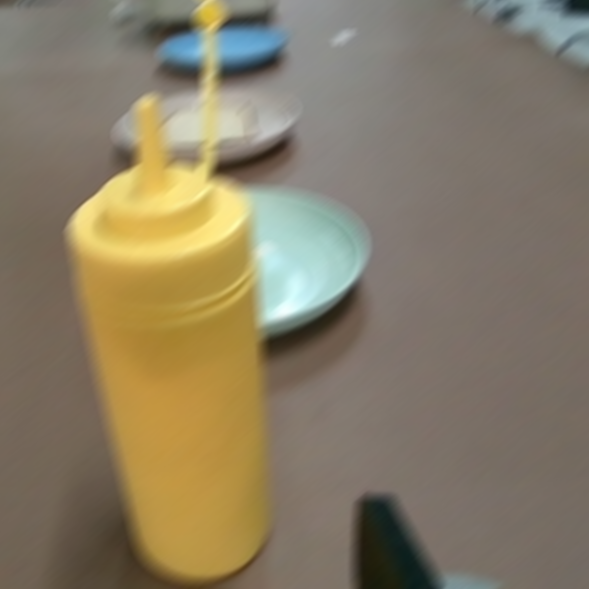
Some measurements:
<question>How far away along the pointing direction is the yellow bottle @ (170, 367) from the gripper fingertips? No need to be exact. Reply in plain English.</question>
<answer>The yellow bottle @ (170, 367) is 6 cm ahead.</answer>
